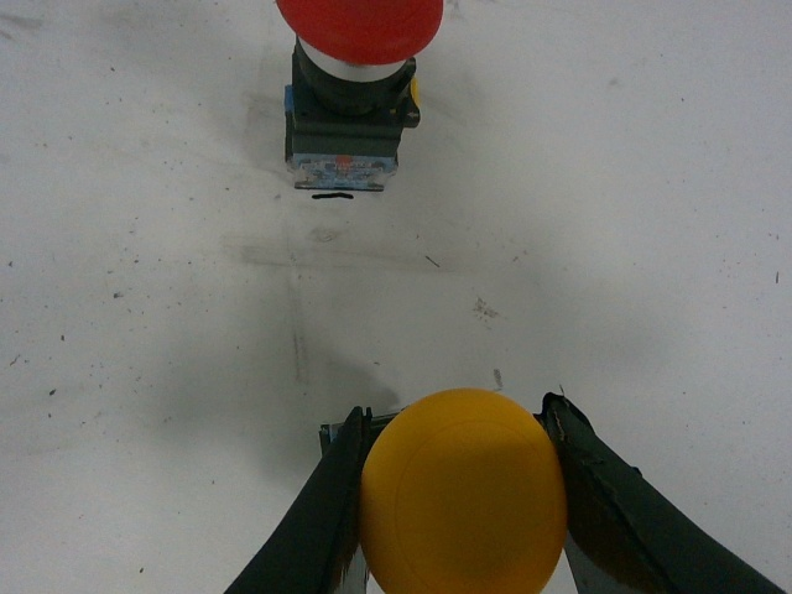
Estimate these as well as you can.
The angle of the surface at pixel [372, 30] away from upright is 83°.
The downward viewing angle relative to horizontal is 72°.
